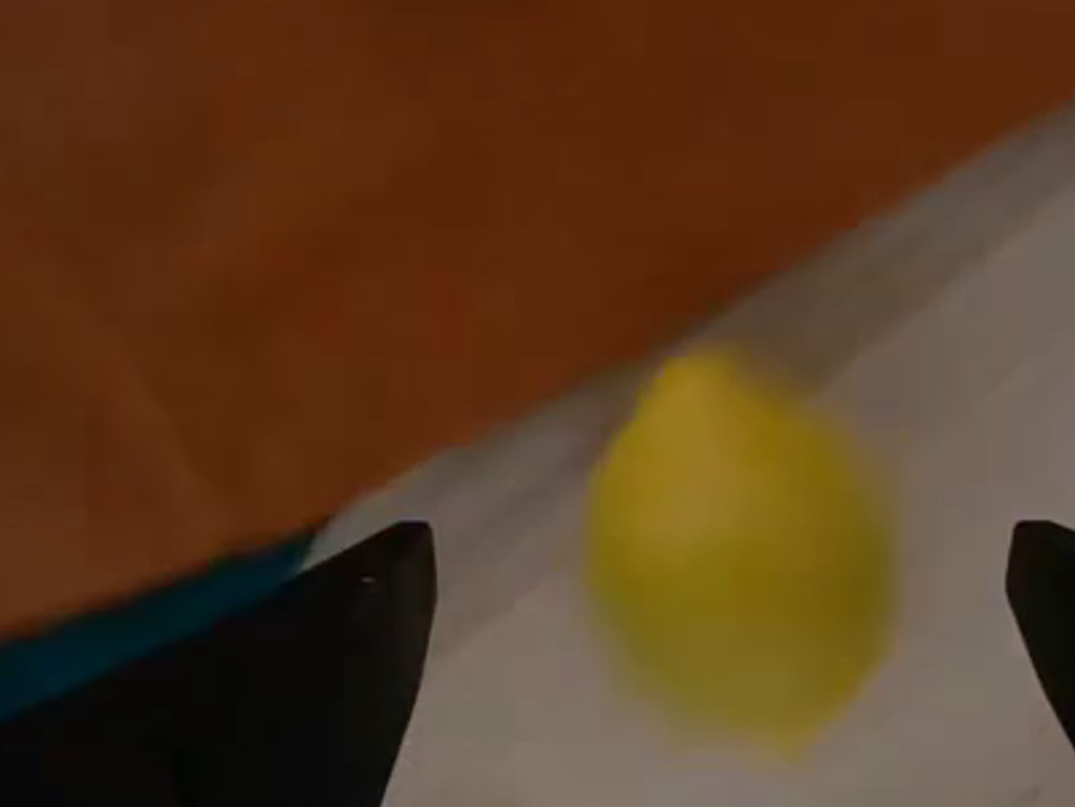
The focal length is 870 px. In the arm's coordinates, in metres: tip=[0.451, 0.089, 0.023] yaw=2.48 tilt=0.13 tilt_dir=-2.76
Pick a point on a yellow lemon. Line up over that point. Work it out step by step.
Yellow lemon: at (746, 489)
Spot straight below the gripper: (713, 527)
Error right in the image ≈ 0.004 m
Error up in the image ≈ 0.006 m
Image right, in the arm's axes = (cos(yaw), sin(yaw)) = (cos(2.48), sin(2.48)) = (-0.789, 0.614)
Image up, in the arm's axes = (-sin(yaw), cos(yaw)) = (-0.614, -0.789)
Move = error right × image right + error up × image up = 0.004 × (-0.789, 0.614) + 0.006 × (-0.614, -0.789) = (-0.007, -0.002) m
Goal = tip + move = (0.451, 0.089) + (-0.007, -0.002) = (0.444, 0.087) m
Length of the move = √((-0.007)² + (-0.002)²) = 0.007 m
Lined up already (within 0.02 m)? 0.007 < 0.02, so yes
